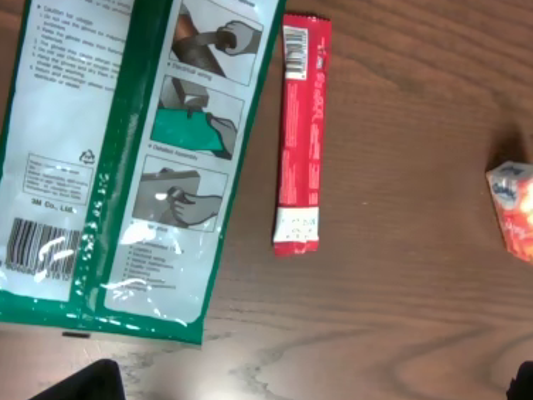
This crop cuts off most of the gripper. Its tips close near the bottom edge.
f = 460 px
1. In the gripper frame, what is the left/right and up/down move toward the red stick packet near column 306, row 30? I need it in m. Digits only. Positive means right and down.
(-0.004, -0.054)
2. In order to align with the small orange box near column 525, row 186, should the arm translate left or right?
right
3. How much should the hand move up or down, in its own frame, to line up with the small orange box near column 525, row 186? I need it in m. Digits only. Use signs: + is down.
0.047
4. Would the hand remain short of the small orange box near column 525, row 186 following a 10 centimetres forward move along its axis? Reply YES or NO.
YES.
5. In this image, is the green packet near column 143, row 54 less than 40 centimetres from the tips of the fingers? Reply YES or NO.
YES.
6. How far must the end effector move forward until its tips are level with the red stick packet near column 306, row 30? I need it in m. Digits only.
0.247
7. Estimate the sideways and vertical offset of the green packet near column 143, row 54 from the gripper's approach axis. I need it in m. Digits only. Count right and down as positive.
(-0.096, -0.044)
